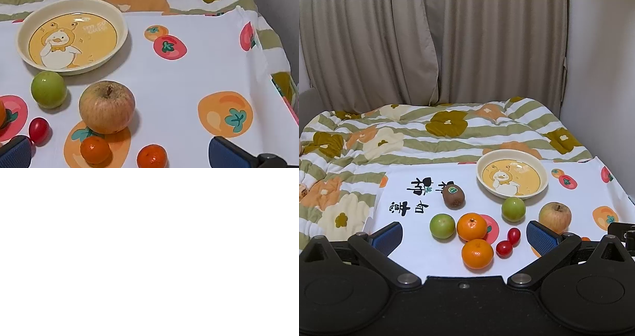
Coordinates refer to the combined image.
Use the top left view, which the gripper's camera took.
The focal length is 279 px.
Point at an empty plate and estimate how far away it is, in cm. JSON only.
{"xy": [71, 8], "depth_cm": 55.2}
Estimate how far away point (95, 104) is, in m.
0.346
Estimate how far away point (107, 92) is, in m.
0.358
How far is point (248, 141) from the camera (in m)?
0.363
